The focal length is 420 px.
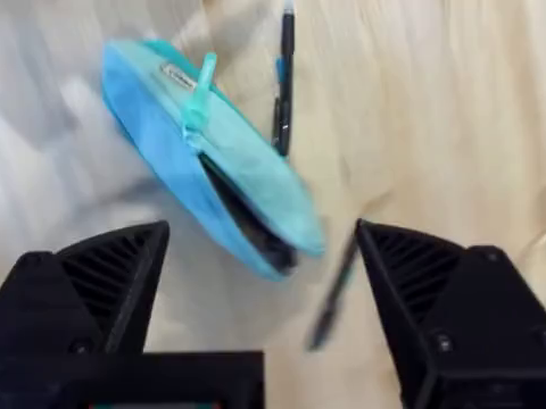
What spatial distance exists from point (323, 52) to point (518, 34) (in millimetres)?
208

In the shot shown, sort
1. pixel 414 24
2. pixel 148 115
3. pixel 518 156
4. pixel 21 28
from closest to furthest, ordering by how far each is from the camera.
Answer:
pixel 148 115
pixel 21 28
pixel 414 24
pixel 518 156

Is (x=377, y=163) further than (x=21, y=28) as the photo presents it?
Yes

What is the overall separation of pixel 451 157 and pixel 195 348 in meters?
0.316

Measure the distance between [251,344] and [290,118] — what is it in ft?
0.719

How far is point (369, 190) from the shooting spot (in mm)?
414

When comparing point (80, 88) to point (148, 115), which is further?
point (80, 88)

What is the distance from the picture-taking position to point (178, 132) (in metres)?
0.281

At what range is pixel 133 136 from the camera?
0.324m

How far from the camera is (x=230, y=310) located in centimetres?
39.5

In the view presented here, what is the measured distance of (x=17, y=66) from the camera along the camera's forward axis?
1.109ft

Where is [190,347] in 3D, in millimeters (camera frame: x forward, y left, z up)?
(391, 78, -135)

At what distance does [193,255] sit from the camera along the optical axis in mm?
383

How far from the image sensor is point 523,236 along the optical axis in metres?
0.459

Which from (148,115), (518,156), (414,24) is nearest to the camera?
(148,115)

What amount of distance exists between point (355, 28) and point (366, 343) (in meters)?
0.312

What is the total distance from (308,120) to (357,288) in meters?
0.173

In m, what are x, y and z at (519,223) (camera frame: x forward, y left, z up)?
(0.456, -0.263, -0.020)

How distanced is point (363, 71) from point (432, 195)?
0.474ft

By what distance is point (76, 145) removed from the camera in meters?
0.353

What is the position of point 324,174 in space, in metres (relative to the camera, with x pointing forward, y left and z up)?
(0.402, -0.049, 0.029)

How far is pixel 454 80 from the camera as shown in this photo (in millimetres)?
422
